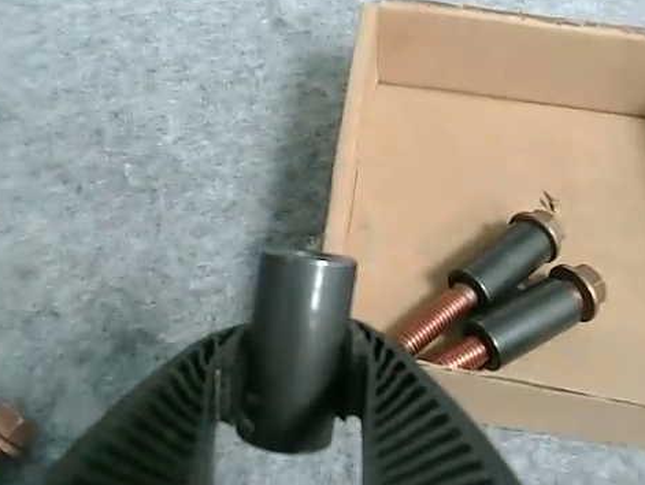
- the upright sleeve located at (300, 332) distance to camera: 10.3 cm
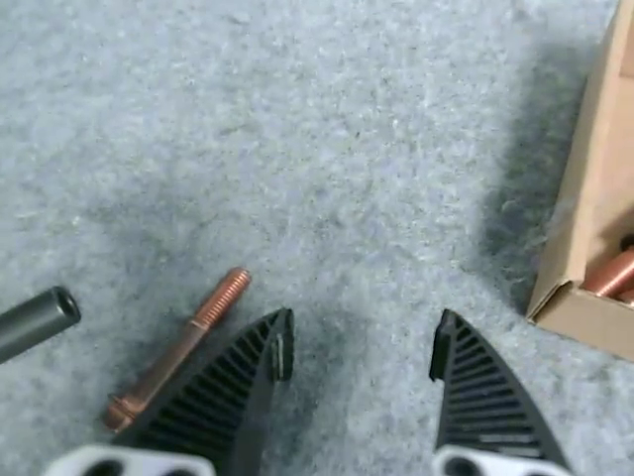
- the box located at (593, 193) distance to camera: 14.5 cm
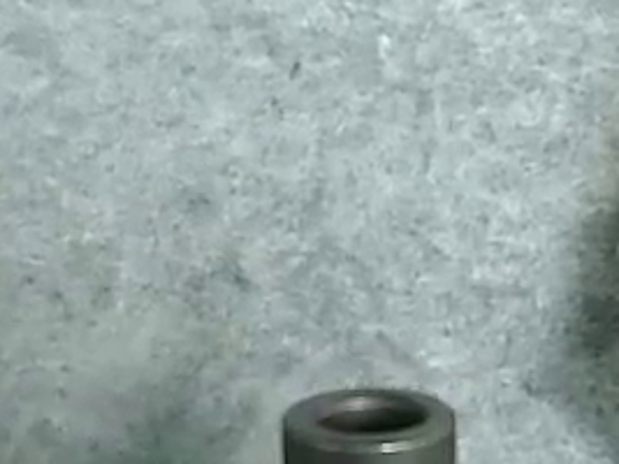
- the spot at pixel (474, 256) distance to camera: 19.1 cm
